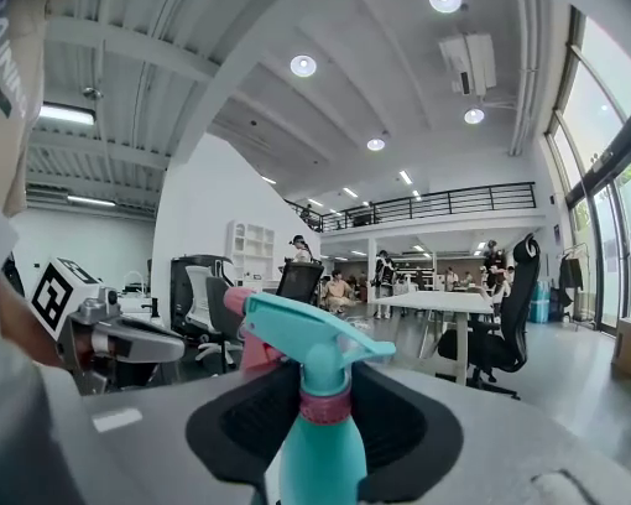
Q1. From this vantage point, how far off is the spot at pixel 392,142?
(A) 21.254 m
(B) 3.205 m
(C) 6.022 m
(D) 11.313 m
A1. (C)

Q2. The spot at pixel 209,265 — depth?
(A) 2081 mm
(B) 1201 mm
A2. (A)

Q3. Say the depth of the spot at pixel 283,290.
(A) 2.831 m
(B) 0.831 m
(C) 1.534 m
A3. (C)

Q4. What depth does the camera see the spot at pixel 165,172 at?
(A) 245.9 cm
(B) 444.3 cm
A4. (A)

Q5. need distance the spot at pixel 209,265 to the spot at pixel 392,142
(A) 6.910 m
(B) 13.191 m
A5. (A)

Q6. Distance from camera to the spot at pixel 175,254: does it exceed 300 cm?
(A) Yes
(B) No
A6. (B)

